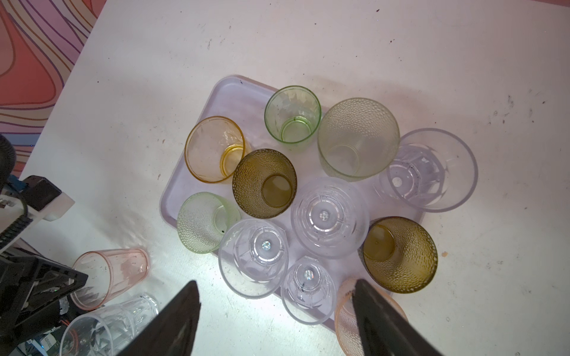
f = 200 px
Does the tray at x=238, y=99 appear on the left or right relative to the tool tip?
left
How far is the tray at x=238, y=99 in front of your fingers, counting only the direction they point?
about 32.5 cm
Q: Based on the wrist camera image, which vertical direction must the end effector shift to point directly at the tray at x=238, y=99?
up
